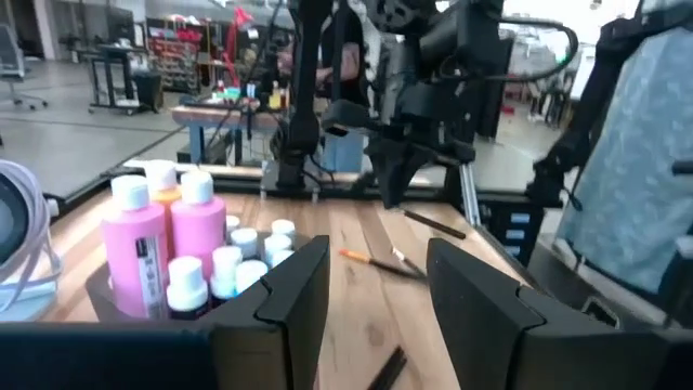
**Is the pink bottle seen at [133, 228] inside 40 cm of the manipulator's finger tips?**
Yes.

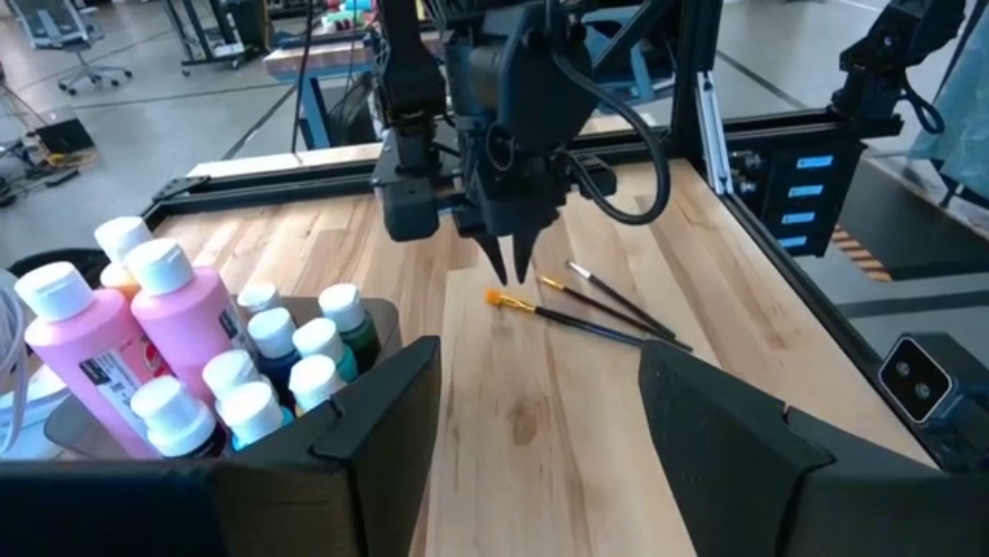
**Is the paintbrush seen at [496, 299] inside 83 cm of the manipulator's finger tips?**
Yes.

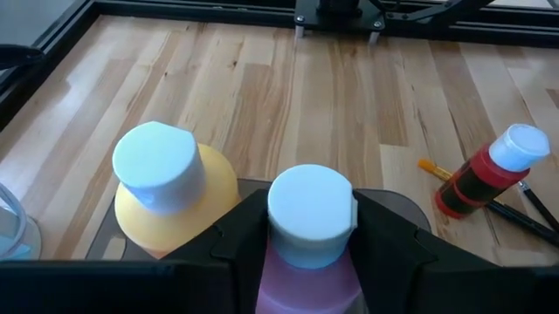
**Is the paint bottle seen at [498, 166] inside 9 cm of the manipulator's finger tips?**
No.

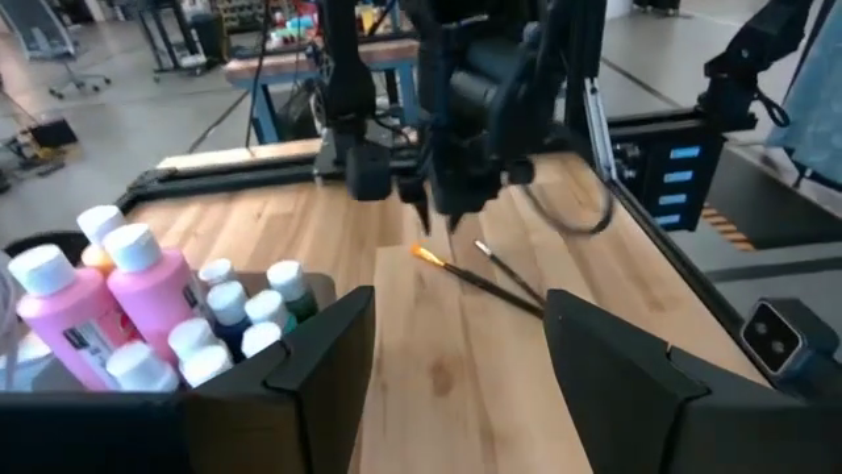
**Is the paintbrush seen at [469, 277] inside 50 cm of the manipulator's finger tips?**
Yes.

